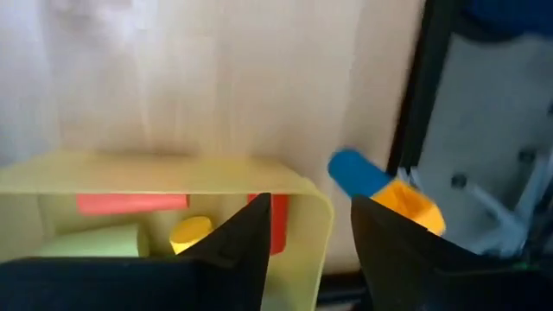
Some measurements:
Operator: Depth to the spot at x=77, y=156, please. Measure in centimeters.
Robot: 17 centimeters
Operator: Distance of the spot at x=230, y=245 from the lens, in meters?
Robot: 0.07 meters
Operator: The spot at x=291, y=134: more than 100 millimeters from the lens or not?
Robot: yes
